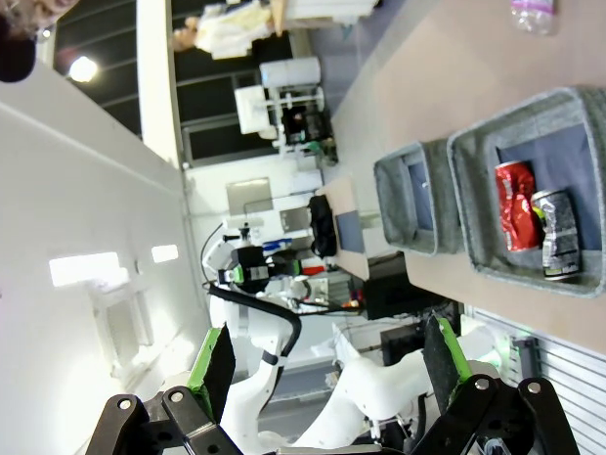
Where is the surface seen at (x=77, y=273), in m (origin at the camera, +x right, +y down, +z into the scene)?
(-1.599, 0.318, 2.194)

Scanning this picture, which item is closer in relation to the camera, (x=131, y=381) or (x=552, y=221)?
(x=552, y=221)

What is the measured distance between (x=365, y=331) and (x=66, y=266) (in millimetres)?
2410

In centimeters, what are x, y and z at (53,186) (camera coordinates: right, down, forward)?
(-173.0, -29.7, 206.6)

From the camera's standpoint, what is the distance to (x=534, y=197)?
0.399m

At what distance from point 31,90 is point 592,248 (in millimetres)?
2837

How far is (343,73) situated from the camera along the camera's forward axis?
3700 millimetres

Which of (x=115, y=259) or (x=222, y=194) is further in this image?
(x=222, y=194)

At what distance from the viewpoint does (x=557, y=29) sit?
31.6 centimetres

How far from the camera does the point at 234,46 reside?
3262 millimetres

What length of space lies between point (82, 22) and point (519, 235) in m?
7.784

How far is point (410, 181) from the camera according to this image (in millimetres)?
868

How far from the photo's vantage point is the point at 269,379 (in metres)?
0.786

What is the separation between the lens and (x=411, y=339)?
2698 mm

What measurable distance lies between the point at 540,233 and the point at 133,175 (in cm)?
396.7

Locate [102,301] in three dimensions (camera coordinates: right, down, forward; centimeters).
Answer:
(-156.1, 57.1, 245.7)

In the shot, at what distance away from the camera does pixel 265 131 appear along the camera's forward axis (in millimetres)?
5082

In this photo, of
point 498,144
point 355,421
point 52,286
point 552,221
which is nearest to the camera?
point 552,221

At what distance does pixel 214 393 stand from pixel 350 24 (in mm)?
3683

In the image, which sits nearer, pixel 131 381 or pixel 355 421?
pixel 355 421

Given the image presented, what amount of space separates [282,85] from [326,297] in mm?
3313

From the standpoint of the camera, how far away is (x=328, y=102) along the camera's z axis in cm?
457.1

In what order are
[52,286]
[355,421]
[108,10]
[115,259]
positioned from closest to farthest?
[355,421] < [52,286] < [115,259] < [108,10]
